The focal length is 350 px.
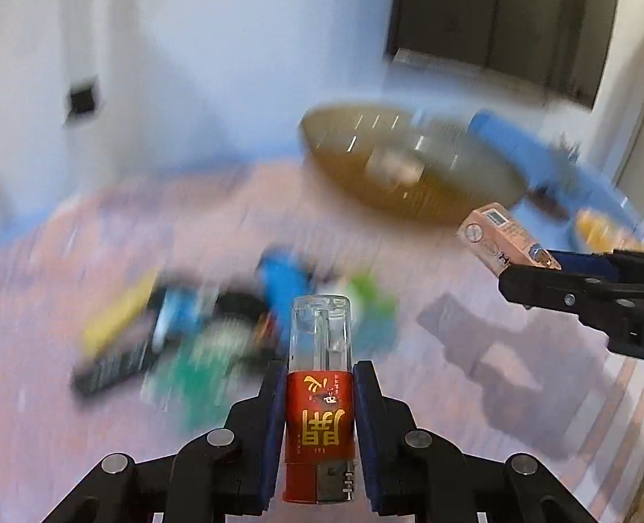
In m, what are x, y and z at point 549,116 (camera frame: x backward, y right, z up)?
(-0.923, 0.760, 0.496)

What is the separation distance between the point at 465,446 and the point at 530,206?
430 millimetres

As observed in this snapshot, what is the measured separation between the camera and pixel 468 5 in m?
0.37

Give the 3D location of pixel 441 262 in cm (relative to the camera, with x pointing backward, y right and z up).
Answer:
(-32.1, 11.4, -0.1)

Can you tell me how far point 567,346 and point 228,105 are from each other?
1.558 ft

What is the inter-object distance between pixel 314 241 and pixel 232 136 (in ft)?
0.76

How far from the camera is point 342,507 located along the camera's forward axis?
15.6 cm

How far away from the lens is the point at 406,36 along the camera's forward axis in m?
0.37

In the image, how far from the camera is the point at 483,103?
70.1 cm

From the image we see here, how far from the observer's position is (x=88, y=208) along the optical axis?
0.964 ft

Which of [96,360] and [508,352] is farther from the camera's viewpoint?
[508,352]

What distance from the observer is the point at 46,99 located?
0.882 ft

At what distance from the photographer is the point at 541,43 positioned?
50.3 cm

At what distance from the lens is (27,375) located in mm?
176

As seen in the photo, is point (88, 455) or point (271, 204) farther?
point (271, 204)

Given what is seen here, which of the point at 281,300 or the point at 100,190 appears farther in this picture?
the point at 100,190

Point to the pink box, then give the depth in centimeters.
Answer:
(492, 234), 16.0 centimeters

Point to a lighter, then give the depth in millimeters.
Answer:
(320, 403), 103 millimeters

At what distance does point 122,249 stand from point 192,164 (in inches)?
8.30
